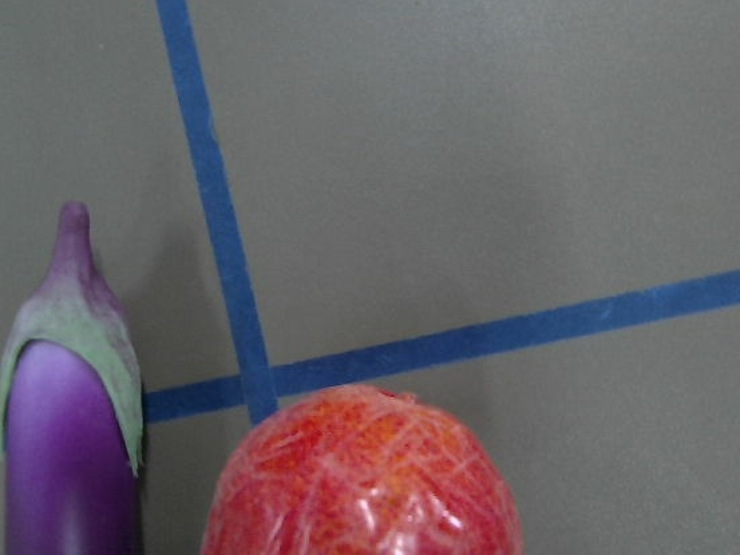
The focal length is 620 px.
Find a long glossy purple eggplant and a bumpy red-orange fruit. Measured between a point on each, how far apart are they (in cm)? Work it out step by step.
Long glossy purple eggplant: pixel (68, 437), depth: about 16.8 cm
Bumpy red-orange fruit: pixel (360, 468), depth: about 13.4 cm
Difference in the image plane: about 7.7 cm
Depth difference = 16.8 - 13.4 = 3.4 cm
Straight-line distance = sqrt(difference in the image plane^2 + depth difference^2) = sqrt(7.7^2 + 3.4^2) = 8.4 cm
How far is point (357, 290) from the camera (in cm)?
19.7
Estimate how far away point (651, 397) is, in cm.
18.6
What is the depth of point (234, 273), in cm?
20.2
